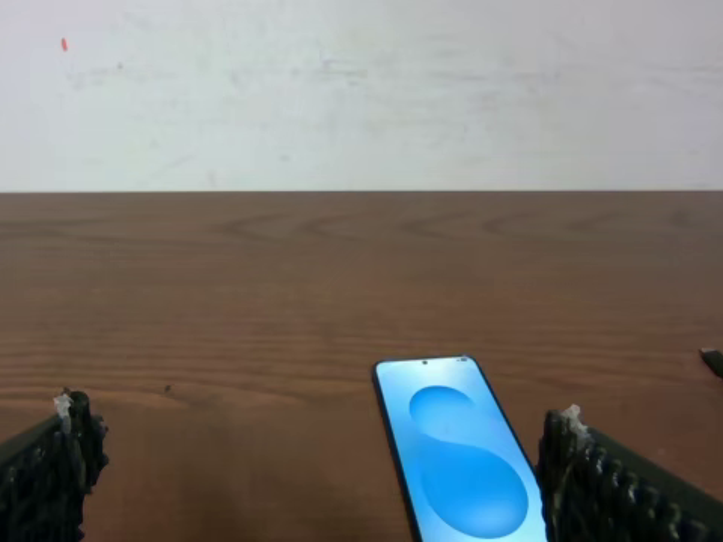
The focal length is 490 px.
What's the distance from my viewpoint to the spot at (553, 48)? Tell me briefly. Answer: Somewhere near 575 mm.
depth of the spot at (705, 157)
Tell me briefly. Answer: About 684 mm.
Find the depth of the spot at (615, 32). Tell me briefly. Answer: About 577 mm from the camera.
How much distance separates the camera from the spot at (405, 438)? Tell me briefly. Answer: 291 mm.
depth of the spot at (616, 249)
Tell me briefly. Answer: Estimated at 536 mm.
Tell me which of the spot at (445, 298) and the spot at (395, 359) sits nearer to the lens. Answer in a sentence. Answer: The spot at (395, 359) is closer.
